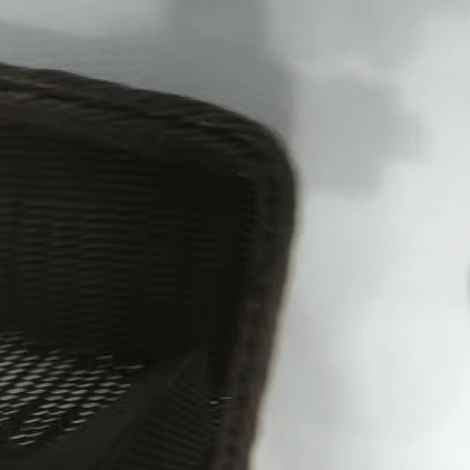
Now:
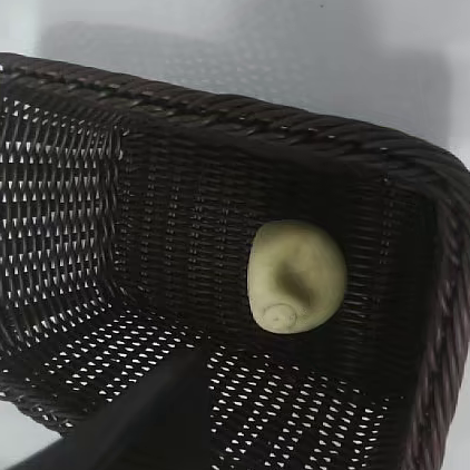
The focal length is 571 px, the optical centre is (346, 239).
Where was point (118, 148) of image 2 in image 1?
out of view
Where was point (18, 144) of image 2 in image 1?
out of view
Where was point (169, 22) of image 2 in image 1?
out of view
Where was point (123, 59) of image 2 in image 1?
out of view
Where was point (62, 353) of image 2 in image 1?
out of view
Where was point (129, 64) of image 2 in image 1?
out of view
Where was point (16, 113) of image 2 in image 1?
out of view
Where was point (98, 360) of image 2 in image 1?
out of view
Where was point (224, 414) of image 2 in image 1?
out of view
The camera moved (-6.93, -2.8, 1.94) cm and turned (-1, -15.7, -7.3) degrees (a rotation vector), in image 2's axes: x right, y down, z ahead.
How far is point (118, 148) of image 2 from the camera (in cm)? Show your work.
In image 1: out of view, so can't triangulate
Estimated depth: about 38.7 cm
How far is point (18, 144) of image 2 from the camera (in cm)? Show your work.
In image 1: out of view, so can't triangulate
Estimated depth: about 34.4 cm
